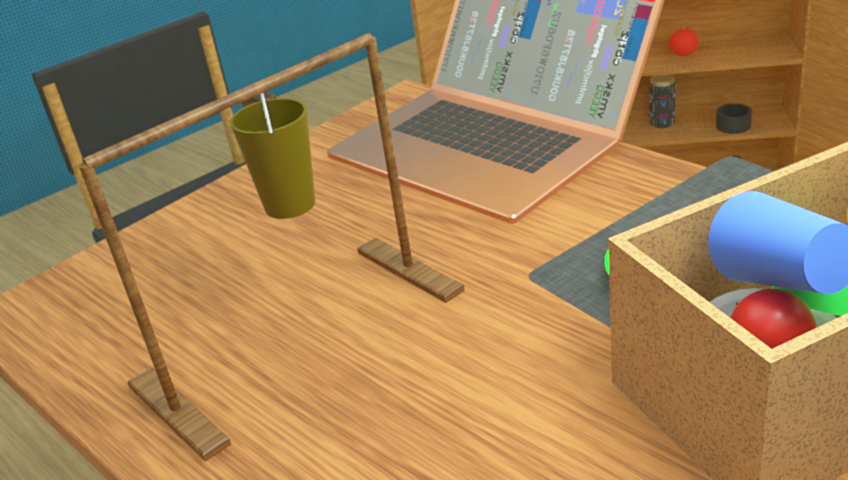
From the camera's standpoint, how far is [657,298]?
2.620 ft

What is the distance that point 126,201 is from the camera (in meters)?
3.29

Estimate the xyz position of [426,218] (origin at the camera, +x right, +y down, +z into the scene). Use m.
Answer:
(0.003, -0.028, 1.230)

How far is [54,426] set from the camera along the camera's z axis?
3.341 feet

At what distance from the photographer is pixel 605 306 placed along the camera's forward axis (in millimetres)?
1033

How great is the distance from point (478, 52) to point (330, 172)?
312mm

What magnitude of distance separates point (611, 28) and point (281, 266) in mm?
568

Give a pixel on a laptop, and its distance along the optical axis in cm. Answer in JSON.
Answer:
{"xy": [516, 102], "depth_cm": 142.6}

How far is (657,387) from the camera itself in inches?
33.55

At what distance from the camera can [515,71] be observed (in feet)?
4.69

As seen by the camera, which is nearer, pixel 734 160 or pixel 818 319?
pixel 818 319

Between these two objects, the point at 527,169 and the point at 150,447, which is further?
the point at 527,169

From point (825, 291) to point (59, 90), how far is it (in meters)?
1.75

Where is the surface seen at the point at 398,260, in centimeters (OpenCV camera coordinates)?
(-3.0, 2.4, 113.7)

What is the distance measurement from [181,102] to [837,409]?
1811 millimetres

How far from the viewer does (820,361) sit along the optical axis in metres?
0.71

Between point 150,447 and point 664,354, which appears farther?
point 150,447

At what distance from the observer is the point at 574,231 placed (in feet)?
3.81
